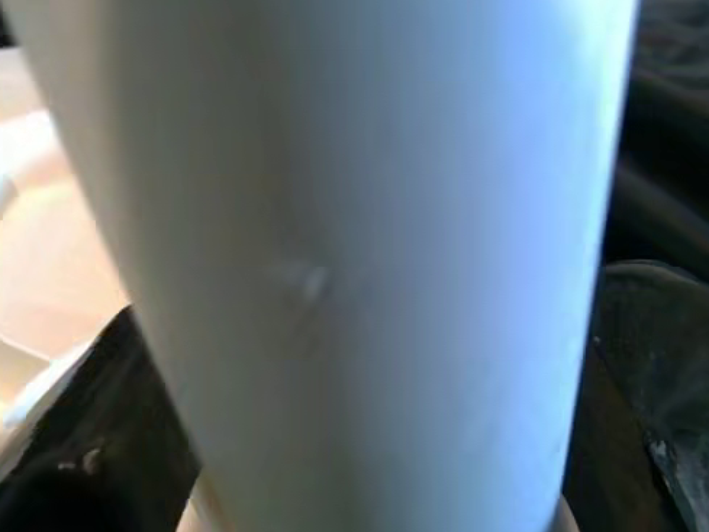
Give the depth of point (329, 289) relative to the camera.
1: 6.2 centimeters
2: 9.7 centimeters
1
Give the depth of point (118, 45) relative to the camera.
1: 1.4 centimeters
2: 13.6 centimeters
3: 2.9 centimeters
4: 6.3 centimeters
4
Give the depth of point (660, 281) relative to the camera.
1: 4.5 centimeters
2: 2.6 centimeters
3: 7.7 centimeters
3
